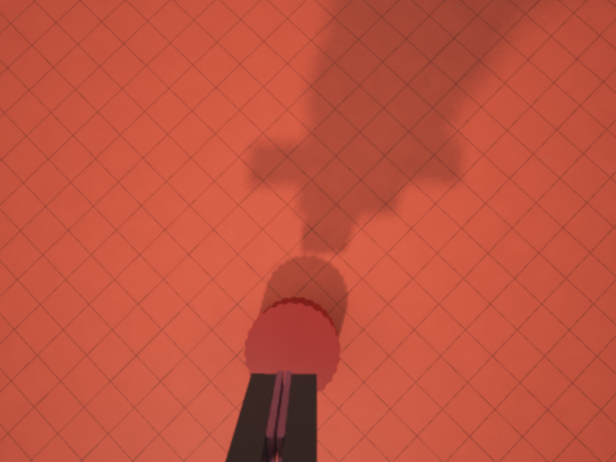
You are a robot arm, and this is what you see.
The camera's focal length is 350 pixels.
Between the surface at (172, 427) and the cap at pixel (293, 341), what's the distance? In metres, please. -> 0.075 metres
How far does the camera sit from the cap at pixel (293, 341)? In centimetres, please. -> 13.8 centimetres
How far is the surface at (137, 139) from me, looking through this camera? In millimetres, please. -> 170 millimetres
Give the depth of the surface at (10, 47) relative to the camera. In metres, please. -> 0.175 metres
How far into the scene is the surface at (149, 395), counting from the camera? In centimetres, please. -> 16.0 centimetres
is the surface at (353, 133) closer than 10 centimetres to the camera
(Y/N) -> N
